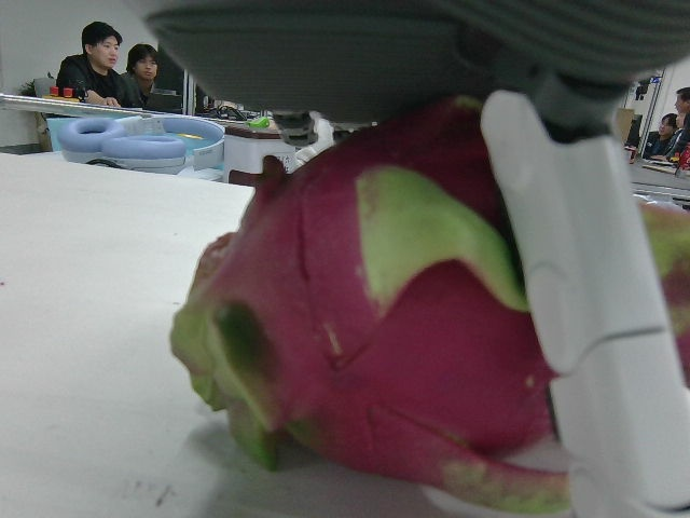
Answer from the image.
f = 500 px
Give the depth of the spot at pixel (317, 458) relative to the camera. Give it in centimeters. Number only. -> 14.4
Quick one: depth of the fruit located at (411, 324), in centimeters? Number only. -> 9.2
Please tell me the depth of the spot at pixel (658, 446) as seen from the camera. Give it in centimeters. Number only. -> 6.5
